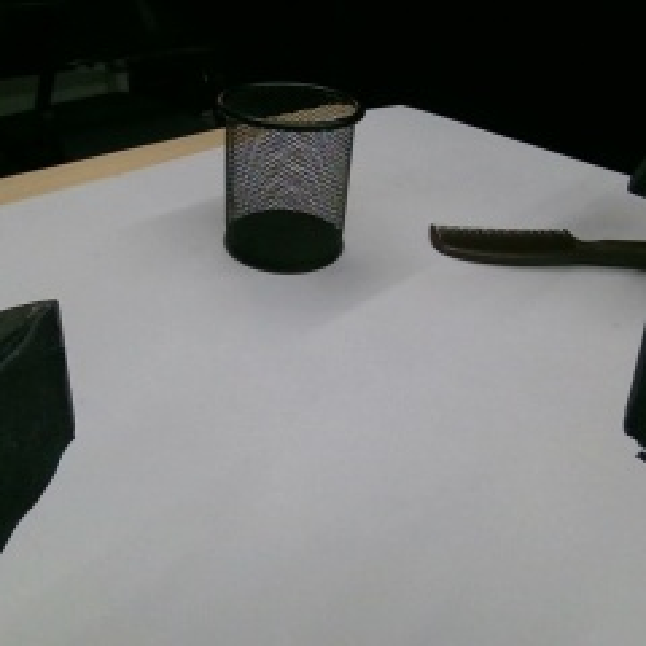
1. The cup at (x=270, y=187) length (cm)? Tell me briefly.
Somewhere around 12.6 centimeters.
